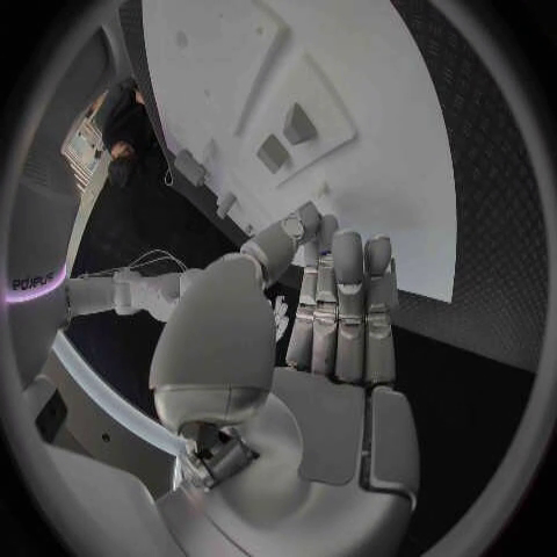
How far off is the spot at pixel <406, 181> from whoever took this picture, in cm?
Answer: Its depth is about 7.6 cm.
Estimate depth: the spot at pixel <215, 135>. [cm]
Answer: Estimated at 14.8 cm.
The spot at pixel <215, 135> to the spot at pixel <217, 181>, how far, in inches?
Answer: That's roughly 4.1 in.
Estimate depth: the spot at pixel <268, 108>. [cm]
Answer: It's 8.8 cm away.
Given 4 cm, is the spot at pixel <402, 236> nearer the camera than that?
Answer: no
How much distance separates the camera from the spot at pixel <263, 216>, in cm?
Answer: Looks like 23.3 cm.
